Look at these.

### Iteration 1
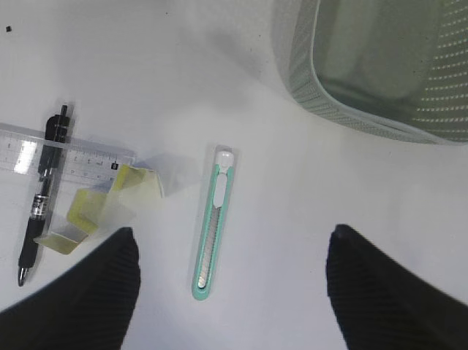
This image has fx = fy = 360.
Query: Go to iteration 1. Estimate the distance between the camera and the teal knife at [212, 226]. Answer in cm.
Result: approx. 30.7 cm
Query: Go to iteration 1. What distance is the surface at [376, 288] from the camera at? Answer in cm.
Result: approx. 8.6 cm

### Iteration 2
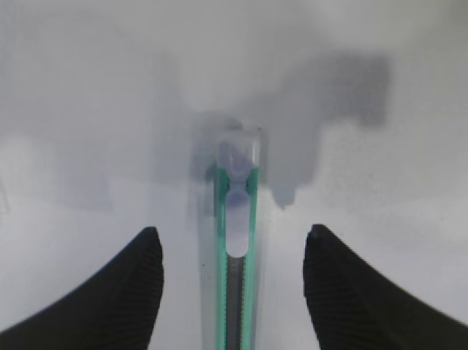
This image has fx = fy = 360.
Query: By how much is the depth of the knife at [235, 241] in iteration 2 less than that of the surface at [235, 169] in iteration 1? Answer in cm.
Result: 18.1 cm
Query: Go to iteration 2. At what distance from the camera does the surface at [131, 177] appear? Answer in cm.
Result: approx. 13.9 cm
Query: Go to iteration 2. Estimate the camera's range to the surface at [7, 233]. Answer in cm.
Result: approx. 14.3 cm
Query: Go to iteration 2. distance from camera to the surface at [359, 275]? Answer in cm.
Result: approx. 8.6 cm
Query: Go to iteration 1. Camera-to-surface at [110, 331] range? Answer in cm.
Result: approx. 9.3 cm
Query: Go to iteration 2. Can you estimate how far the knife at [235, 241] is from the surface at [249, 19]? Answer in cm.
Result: approx. 8.0 cm
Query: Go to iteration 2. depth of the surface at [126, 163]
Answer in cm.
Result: approx. 13.7 cm
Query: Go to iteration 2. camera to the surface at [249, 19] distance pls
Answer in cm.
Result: approx. 12.3 cm
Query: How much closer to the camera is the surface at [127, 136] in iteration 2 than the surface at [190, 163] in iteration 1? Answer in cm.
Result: 17.7 cm
